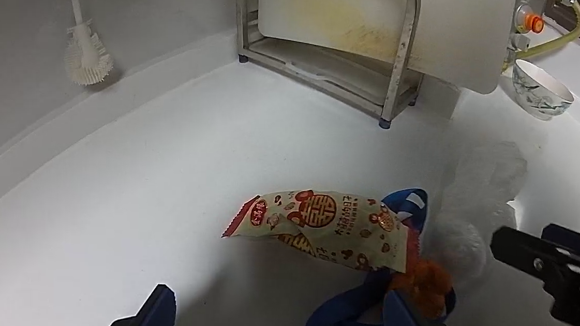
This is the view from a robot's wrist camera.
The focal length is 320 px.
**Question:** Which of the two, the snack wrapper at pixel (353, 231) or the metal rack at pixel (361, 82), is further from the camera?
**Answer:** the metal rack

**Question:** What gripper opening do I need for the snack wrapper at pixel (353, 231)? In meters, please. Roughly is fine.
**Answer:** approx. 0.04 meters

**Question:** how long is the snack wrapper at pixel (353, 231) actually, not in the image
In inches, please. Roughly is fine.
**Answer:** approx. 4 inches

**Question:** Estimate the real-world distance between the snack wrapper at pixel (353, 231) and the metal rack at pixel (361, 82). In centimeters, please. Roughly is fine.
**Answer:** approx. 21 centimeters

